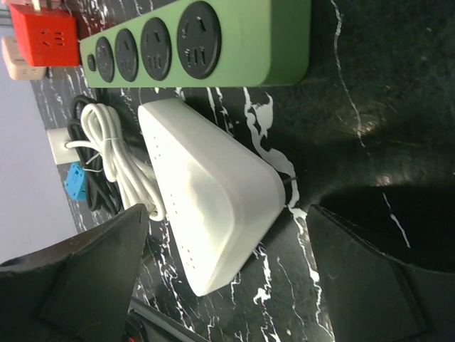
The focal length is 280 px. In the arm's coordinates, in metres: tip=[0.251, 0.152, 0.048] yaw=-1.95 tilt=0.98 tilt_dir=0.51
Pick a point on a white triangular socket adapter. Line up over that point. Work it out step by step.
White triangular socket adapter: at (223, 195)
Where the gripper would land: (227, 210)
Error right in the image ≈ 0.015 m
Error up in the image ≈ 0.017 m
Image right, in the arm's axes = (cos(yaw), sin(yaw)) = (cos(-1.95), sin(-1.95)) = (-0.370, -0.929)
Image up, in the arm's axes = (-sin(yaw), cos(yaw)) = (0.929, -0.370)
Move = error right × image right + error up × image up = 0.015 × (-0.370, -0.929) + 0.017 × (0.929, -0.370) = (0.010, -0.020) m
Goal = tip + move = (0.251, 0.152) + (0.010, -0.020) = (0.261, 0.132) m
Distance to move = √(0.010² + (-0.020)²) = 0.022 m
Lined up before the move (within 0.02 m)? 0.022 ≥ 0.02, so no
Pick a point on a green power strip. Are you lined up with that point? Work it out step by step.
Green power strip: at (190, 43)
Where the gripper would land: (227, 210)
Error right in the image ≈ -0.031 m
Error up in the image ≈ 0.085 m
Image right, in the arm's axes = (cos(yaw), sin(yaw)) = (cos(-1.95), sin(-1.95)) = (-0.370, -0.929)
Image up, in the arm's axes = (-sin(yaw), cos(yaw)) = (0.929, -0.370)
Move = error right × image right + error up × image up = -0.031 × (-0.370, -0.929) + 0.085 × (0.929, -0.370) = (0.090, -0.003) m
Goal = tip + move = (0.251, 0.152) + (0.090, -0.003) = (0.341, 0.149) m
Distance to move = √(0.090² + (-0.003)²) = 0.090 m
Lined up (within 0.02 m)? 0.090 ≥ 0.02, so no
